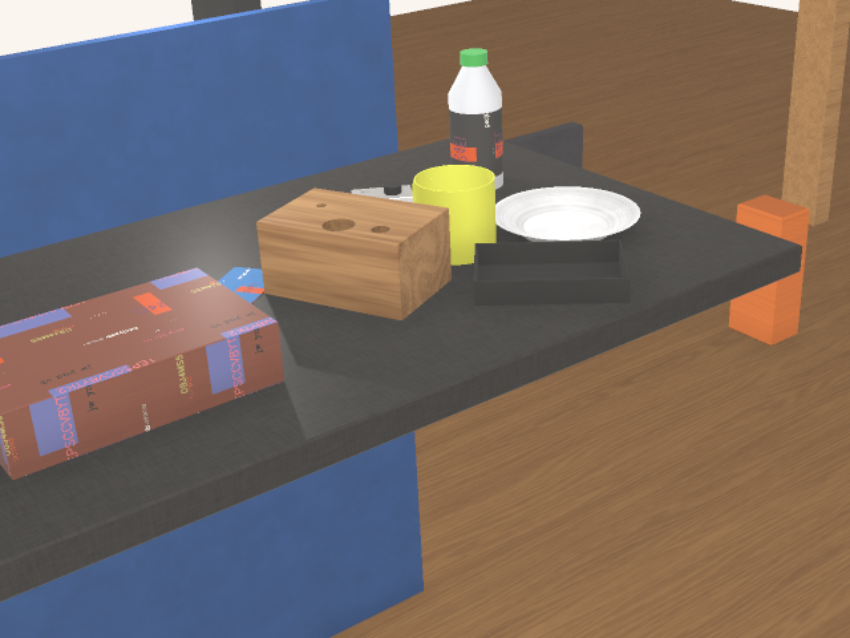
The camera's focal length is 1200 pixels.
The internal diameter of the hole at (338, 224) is 3 cm.
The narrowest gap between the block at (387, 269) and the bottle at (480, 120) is 22 cm.
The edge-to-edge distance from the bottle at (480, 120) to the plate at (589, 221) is 7 cm.
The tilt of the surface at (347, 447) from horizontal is 90°.
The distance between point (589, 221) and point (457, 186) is 14 cm.
